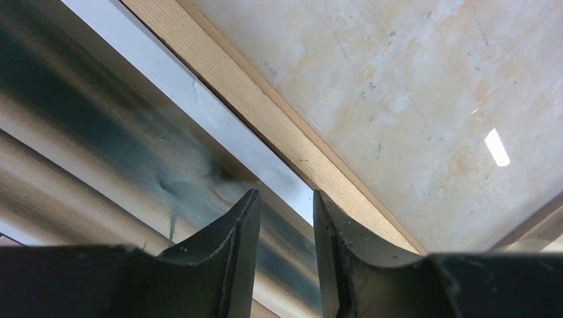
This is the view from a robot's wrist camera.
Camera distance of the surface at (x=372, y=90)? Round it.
~16 cm
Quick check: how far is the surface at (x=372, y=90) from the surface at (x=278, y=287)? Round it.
~14 cm
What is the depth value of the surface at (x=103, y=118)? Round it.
~14 cm
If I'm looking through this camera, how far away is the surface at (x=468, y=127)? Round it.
~18 cm
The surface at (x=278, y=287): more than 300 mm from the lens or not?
no
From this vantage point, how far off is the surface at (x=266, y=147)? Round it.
~16 cm
